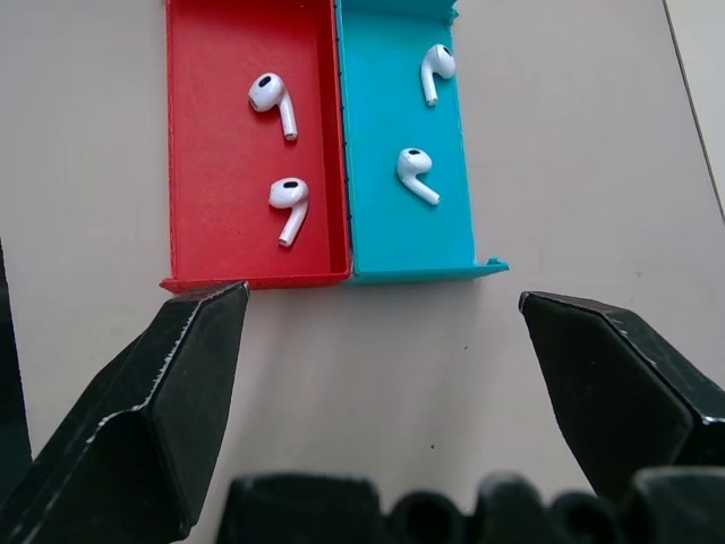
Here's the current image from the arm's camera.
### Estimate the camera's range to the spot at pixel (163, 360). I need it in centimetres. Use a full sentence.
Along the camera's viewing axis, the spot at pixel (163, 360) is 6.3cm out.

### What is the Euclidean distance between the spot at pixel (605, 424) and the spot at pixel (94, 27) in centimetres? Use a full sentence.
A straight line from the spot at pixel (605, 424) to the spot at pixel (94, 27) would be 23.9cm long.

### How far does the camera sit from the spot at pixel (474, 109) in centimetres? Use a full sentence.
Along the camera's viewing axis, the spot at pixel (474, 109) is 23.4cm out.

### Checking: how far is the spot at pixel (41, 423) from my camera right now in centimetres? Use a full sentence.
By my estimate, the spot at pixel (41, 423) is 17.1cm from the camera.

### How far does the spot at pixel (546, 197) lie from the point of view of this shot in centimetres? Use a full sentence.
The estimated depth of the spot at pixel (546, 197) from the camera is 23.7cm.

### How far does the camera sit from the spot at pixel (94, 27) in centimetres? Use a full sentence.
The spot at pixel (94, 27) is at a depth of 19.6cm.

### The spot at pixel (605, 424) or the spot at pixel (415, 329): which one is nearer the camera? Use a full sentence.
Of the spot at pixel (605, 424) and the spot at pixel (415, 329), nearest the camera position is the spot at pixel (605, 424).

